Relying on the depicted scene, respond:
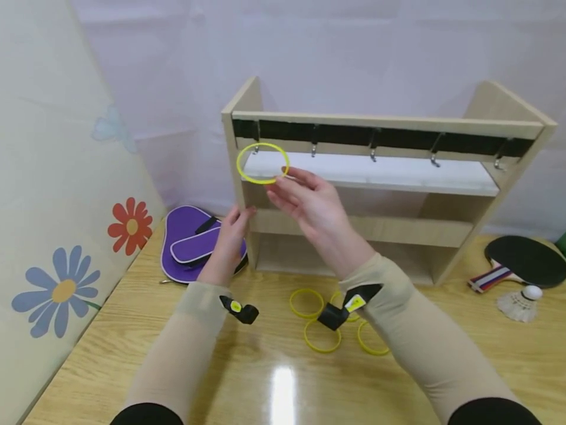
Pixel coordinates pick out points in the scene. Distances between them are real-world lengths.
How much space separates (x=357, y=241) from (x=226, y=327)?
0.337 meters

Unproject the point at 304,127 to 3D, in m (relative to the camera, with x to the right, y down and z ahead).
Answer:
(0.029, -0.125, 0.384)

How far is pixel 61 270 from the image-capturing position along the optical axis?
48.2cm

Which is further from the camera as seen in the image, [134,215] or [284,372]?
[134,215]

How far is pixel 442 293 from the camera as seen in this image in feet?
1.968

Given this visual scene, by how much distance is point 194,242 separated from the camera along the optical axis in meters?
0.666

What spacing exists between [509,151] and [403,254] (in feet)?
1.209

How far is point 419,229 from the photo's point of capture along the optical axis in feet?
1.658

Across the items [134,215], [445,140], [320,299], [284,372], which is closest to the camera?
[445,140]

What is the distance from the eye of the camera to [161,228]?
75.2 cm

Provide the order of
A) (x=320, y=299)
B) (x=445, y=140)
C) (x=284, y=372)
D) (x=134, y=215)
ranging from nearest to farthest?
(x=445, y=140), (x=284, y=372), (x=320, y=299), (x=134, y=215)

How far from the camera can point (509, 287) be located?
1.954ft

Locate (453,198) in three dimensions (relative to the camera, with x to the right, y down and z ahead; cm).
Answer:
(38.6, -3.5, 65.2)

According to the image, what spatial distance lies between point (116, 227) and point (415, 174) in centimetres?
59.4

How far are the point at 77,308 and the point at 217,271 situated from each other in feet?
0.953

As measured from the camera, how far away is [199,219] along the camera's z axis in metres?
0.754

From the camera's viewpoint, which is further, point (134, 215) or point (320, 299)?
point (134, 215)

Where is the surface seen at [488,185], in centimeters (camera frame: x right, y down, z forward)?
(30.2, -4.4, 42.4)

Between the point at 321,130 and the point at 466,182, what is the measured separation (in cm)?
24.1

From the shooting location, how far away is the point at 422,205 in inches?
27.30

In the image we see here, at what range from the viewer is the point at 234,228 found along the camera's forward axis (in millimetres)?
493

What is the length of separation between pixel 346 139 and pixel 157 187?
51.5 cm
